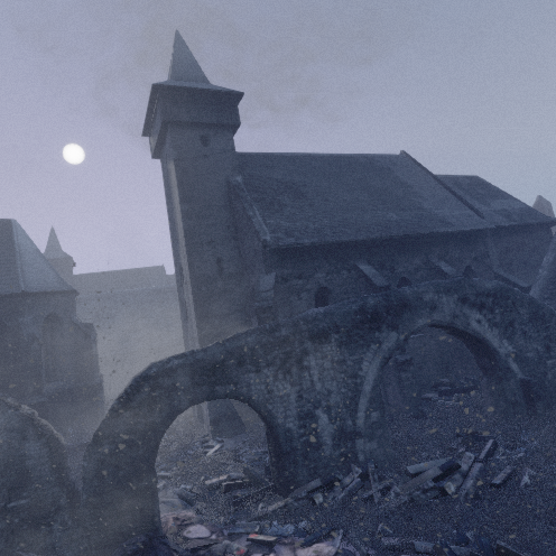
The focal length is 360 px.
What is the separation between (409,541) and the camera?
7.04 m

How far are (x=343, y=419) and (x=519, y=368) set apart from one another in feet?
21.4

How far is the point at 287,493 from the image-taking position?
909 cm

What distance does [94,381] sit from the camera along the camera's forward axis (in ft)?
62.6

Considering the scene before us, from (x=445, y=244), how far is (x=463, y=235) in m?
1.45

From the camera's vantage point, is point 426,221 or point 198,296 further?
point 426,221

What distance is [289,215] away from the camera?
15.7m

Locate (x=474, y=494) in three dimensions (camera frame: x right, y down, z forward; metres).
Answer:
(4.21, 4.64, 8.33)

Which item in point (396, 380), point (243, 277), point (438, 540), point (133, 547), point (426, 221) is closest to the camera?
point (438, 540)

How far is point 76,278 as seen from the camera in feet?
155

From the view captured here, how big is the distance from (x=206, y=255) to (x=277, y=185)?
5.04 metres

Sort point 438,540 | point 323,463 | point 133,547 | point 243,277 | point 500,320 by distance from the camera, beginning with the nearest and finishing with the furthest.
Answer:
point 438,540 < point 133,547 < point 323,463 < point 500,320 < point 243,277

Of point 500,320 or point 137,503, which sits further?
point 500,320

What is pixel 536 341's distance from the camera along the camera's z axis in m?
12.7

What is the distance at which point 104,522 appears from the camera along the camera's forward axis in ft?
25.2

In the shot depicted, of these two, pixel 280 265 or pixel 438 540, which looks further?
pixel 280 265

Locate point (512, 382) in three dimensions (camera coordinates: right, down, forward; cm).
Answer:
(738, 326, 1207)

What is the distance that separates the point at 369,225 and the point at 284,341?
921cm

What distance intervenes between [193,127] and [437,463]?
15.6 metres

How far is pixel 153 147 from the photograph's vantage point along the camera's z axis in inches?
708

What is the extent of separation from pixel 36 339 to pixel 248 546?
1396 cm

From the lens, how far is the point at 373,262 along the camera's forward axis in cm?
1620

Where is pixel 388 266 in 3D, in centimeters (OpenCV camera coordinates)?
(493, -59, 1652)
